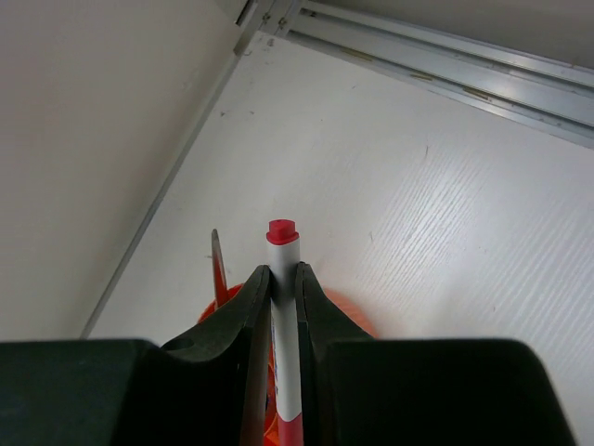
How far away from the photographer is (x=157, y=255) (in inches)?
18.54

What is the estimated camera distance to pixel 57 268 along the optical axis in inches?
17.77

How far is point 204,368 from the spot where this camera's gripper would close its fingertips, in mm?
104

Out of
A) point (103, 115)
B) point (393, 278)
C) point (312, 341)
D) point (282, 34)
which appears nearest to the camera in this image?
point (312, 341)

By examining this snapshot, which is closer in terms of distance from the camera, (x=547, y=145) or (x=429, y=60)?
(x=547, y=145)

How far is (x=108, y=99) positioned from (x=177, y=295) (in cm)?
23.4

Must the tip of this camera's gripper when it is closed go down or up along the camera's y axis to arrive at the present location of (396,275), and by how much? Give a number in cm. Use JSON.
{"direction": "down", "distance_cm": 2.5}

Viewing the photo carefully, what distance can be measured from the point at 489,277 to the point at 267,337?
0.24 metres

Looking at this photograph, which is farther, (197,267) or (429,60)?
(197,267)

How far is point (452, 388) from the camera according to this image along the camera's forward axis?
3.1cm

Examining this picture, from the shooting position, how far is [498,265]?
0.29 m

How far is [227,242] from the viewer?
420 mm

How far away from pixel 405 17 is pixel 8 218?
465mm

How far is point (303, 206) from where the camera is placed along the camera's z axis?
1.252 feet

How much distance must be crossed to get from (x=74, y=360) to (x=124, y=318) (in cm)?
50.6

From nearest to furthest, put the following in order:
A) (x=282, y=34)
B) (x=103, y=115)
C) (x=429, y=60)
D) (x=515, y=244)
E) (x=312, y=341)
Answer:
1. (x=312, y=341)
2. (x=515, y=244)
3. (x=429, y=60)
4. (x=103, y=115)
5. (x=282, y=34)

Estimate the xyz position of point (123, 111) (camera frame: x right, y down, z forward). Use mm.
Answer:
(-201, -131, 417)

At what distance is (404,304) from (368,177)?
0.12 metres

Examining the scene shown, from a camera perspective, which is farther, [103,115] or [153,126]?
[153,126]

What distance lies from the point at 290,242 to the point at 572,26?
0.986ft

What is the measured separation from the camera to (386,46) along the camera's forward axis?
0.39 meters

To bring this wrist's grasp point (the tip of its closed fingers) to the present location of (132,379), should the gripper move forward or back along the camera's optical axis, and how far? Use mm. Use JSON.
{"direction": "back", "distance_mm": 115}

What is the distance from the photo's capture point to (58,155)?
38.7 cm

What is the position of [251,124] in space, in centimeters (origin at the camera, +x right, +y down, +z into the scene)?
(-5.6, -11.9, 43.5)

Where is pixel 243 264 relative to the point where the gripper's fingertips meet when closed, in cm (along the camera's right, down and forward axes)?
(-5.6, 2.3, 25.6)

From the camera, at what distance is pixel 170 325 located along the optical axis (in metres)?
0.44

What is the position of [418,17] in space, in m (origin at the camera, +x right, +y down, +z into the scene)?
(0.121, -0.211, 0.368)
